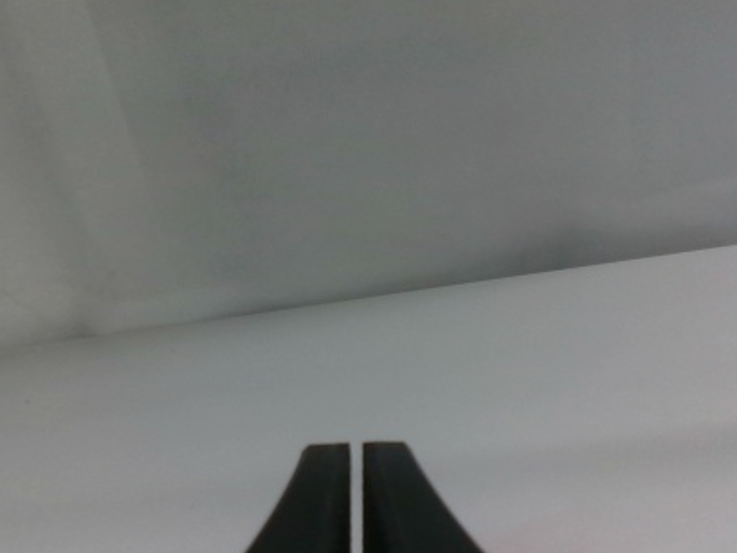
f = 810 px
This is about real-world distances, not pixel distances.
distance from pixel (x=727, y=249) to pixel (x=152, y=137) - 39.3 centimetres.
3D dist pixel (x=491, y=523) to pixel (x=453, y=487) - 3.2 centimetres.
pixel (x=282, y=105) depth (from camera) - 54.1 centimetres.
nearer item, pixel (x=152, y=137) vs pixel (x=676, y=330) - Pixel (x=676, y=330).
